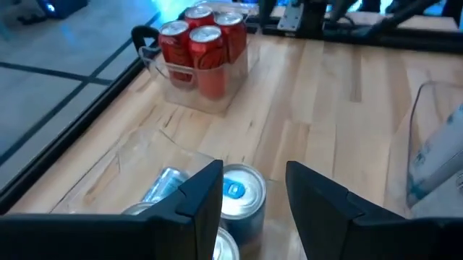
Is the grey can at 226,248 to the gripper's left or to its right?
left
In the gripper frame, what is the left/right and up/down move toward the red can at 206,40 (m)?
left: 0.057 m, then up: 0.066 m
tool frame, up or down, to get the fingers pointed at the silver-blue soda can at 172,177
down
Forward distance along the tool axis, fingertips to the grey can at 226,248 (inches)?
1.3 in
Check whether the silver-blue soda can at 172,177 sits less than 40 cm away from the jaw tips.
yes
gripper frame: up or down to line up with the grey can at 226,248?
down
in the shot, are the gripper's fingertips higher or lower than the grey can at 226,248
higher
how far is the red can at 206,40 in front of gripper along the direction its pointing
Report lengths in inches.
12.6 in
